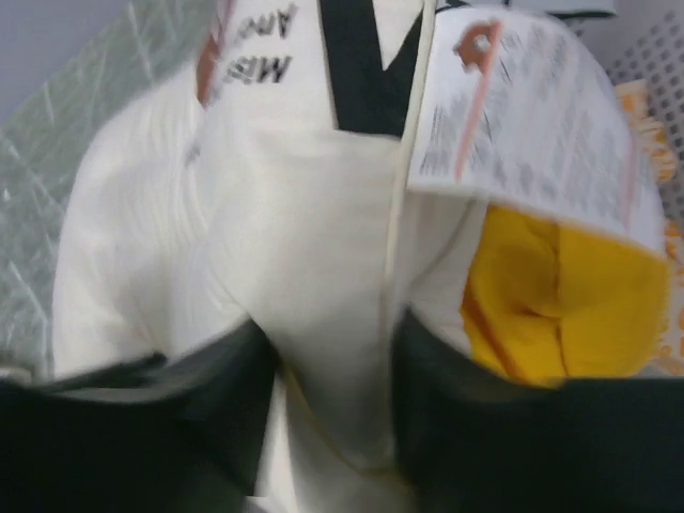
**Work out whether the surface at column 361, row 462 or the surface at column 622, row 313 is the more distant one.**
surface at column 622, row 313

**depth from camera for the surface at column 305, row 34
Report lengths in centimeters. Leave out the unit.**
13.4

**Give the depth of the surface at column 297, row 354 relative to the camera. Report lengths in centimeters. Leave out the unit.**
12.0

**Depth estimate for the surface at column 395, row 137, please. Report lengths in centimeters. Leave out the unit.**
12.3

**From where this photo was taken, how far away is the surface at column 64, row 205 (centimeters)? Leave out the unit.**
50.7

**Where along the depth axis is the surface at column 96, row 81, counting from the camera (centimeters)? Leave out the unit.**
51.2

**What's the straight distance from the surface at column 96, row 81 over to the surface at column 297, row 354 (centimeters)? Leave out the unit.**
54.8

